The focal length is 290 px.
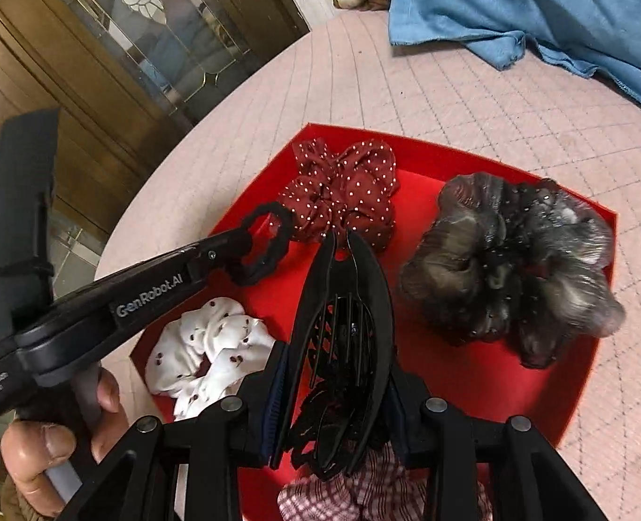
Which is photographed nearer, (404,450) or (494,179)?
(404,450)

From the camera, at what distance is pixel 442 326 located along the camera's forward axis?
0.395ft

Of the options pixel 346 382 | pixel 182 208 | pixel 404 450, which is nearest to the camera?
pixel 404 450

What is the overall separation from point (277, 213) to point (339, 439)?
12.5cm

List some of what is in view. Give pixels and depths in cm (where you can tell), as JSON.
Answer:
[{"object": "red dotted scrunchie", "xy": [350, 190], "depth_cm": 16.4}, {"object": "dark glass door", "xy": [101, 67]}, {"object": "plaid scrunchie", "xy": [364, 514], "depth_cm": 8.3}, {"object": "hair tie", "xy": [265, 241]}, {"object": "white cherry-print scrunchie", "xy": [209, 354]}, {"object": "grey-black scrunchie", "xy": [509, 260], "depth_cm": 10.5}]

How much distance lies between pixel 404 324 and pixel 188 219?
0.253 m

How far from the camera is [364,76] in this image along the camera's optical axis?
0.307m

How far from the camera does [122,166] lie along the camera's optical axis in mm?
658

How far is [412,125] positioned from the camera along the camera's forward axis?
0.229 metres

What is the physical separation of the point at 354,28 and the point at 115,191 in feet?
2.448

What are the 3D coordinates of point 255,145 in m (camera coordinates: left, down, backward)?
(0.076, -0.135, -0.315)

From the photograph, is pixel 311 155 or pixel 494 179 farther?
pixel 311 155

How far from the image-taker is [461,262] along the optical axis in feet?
0.381

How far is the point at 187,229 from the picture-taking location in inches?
11.13

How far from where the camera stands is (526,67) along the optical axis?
8.50 inches

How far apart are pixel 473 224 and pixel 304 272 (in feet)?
0.362

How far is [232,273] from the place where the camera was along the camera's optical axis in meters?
0.167

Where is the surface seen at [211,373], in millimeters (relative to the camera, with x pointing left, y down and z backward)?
(55, 56, -130)
